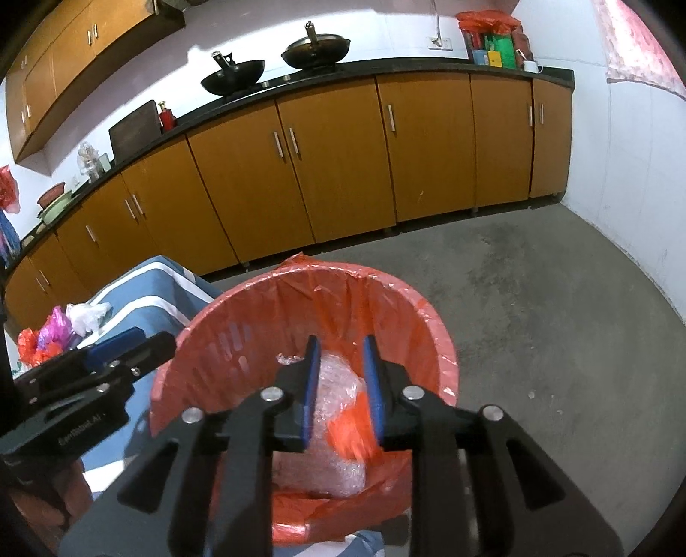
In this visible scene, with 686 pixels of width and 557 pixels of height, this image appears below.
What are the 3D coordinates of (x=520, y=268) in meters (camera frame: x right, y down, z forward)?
(0.718, -0.045, 0.883)

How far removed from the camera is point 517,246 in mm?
983

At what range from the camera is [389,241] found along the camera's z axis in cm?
119.3

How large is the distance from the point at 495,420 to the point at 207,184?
1.136 metres

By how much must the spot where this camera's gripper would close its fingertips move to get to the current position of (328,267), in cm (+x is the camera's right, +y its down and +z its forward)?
(-1.6, -5.0, 16.5)

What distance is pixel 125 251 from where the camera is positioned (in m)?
1.023

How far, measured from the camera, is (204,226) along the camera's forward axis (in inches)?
40.89

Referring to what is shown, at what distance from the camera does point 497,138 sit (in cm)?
91.7

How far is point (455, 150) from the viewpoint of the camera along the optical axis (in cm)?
95.9

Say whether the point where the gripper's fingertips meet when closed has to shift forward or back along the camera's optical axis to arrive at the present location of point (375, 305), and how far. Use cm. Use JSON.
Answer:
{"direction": "forward", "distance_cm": 15.4}

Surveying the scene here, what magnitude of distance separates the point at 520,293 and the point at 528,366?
307mm

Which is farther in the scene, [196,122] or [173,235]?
[173,235]

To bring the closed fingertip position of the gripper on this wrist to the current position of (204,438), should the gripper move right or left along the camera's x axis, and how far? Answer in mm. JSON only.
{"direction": "left", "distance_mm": 41}

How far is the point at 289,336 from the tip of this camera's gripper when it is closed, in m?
0.227

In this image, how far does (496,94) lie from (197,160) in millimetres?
1293

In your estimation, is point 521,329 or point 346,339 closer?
point 346,339

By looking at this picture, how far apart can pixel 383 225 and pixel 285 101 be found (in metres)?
0.683

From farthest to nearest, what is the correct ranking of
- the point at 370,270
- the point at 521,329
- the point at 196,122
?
1. the point at 196,122
2. the point at 521,329
3. the point at 370,270

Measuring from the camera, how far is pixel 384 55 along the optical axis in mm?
1080

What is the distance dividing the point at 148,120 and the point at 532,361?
2157 mm

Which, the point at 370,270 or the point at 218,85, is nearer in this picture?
the point at 370,270

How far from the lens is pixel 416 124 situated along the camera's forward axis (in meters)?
0.884

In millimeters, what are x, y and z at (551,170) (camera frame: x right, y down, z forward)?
(1153, -597, 1007)

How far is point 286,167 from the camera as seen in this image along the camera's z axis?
944mm

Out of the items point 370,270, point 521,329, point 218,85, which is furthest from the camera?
point 218,85

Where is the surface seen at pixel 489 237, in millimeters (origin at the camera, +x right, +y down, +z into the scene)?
(686, -196, 1072)

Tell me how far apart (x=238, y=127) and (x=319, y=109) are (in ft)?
1.018
